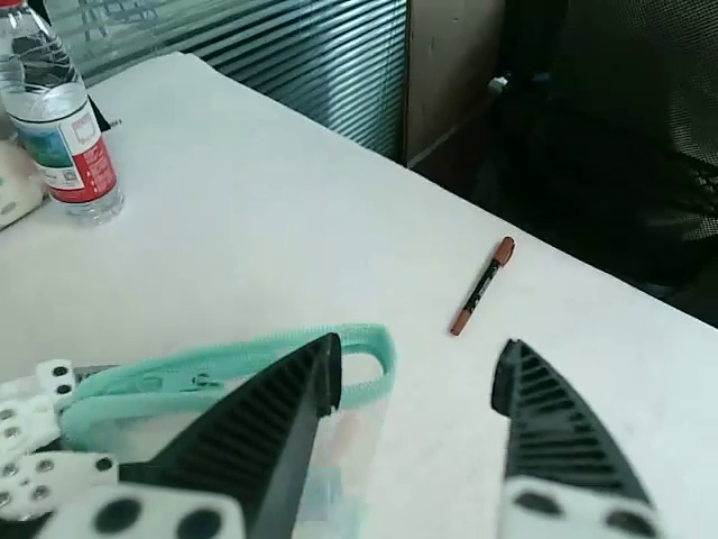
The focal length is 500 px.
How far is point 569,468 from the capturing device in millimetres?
88

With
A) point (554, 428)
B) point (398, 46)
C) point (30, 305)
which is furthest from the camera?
point (398, 46)

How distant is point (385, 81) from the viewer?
52.14 inches

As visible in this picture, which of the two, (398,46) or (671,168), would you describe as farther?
(398,46)

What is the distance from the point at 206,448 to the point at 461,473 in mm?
328

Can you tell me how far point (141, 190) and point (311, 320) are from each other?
0.811ft

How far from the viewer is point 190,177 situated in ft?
1.84

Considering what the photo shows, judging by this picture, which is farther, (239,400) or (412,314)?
(412,314)

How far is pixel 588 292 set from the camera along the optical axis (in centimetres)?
50.3

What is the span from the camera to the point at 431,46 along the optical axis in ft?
4.48

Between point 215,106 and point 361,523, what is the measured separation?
0.53 meters

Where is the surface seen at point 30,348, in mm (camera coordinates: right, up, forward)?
(-275, -64, 412)

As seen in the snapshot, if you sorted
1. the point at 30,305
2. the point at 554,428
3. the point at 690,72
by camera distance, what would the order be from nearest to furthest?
the point at 554,428 < the point at 30,305 < the point at 690,72

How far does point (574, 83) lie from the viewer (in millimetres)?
750

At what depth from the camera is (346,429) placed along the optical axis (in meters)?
0.39

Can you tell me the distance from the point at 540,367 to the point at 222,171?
1.695 feet

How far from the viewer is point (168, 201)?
0.54m

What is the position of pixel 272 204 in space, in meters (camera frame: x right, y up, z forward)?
(-0.105, 0.070, 0.546)

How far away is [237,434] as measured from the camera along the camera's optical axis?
3.76 inches

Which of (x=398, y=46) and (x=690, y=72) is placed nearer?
(x=690, y=72)

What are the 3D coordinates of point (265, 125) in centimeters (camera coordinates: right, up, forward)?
(-13.1, 18.2, 63.7)

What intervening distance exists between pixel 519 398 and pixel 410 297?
1.218 feet

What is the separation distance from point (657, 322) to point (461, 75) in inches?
50.58
